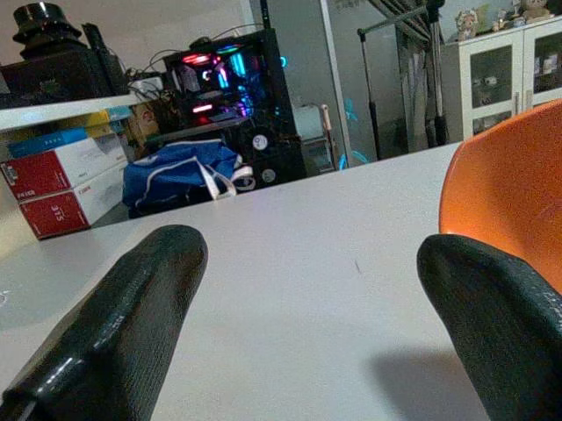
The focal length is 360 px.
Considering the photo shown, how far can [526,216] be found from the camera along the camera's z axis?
236 millimetres

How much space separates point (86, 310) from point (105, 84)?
47.32 inches

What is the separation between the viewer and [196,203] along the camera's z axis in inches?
35.76

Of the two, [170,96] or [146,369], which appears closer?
[146,369]

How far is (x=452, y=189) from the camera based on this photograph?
0.759 feet

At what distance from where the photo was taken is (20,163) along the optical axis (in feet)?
2.716

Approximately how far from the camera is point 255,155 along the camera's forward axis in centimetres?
107.3

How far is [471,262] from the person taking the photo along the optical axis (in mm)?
79

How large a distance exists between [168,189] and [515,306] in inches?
34.50

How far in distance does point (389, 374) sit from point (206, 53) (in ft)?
3.883

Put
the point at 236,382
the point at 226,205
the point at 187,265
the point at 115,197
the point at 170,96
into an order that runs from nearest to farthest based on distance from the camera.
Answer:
the point at 187,265 < the point at 236,382 < the point at 226,205 < the point at 115,197 < the point at 170,96

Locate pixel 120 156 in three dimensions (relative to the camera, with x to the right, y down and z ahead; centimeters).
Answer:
(-49.9, -16.9, 107.7)

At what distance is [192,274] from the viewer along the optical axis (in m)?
0.095

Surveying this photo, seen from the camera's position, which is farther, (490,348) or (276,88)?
(276,88)

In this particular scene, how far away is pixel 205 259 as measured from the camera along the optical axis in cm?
10.7

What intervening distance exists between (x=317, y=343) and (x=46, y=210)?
826 mm

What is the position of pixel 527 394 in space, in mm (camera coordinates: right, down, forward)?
(43, 33, 64)
